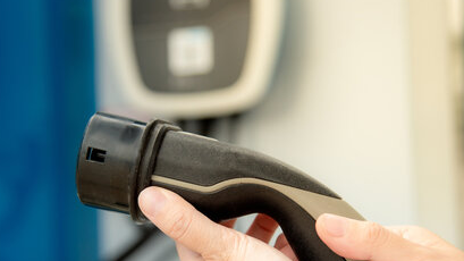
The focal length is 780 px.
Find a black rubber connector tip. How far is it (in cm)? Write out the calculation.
Pixel: (117, 161)
Edges: (99, 207), (135, 120)
Size in pixels = √((135 - 99)² + (207 - 120)²) = 94 px
Actual size ≈ 5.4 cm
Distance from the camera = focal length × actual size / size in pixels = 780 × 5.4 / 94 = 44.8 cm
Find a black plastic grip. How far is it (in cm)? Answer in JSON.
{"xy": [233, 195], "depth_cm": 46.2}
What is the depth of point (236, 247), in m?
0.46
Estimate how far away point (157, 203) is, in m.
0.45
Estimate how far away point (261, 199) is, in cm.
46.9
